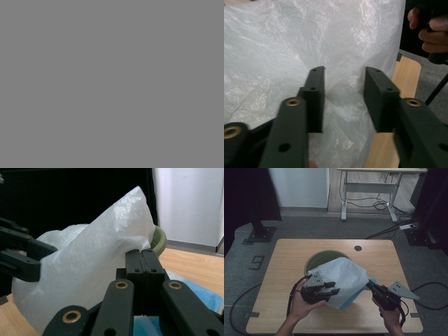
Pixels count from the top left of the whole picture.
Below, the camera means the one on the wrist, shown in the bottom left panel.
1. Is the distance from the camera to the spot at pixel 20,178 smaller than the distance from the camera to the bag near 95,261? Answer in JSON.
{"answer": false}
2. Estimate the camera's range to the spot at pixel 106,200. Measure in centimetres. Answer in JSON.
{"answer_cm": 153.3}
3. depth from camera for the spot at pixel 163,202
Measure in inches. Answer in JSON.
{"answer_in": 72.2}
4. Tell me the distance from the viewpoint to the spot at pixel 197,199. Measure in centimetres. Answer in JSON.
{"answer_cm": 160.1}
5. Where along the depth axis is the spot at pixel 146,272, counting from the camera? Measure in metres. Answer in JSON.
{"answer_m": 0.080}
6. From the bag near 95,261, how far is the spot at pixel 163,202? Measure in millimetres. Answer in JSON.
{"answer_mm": 1913}
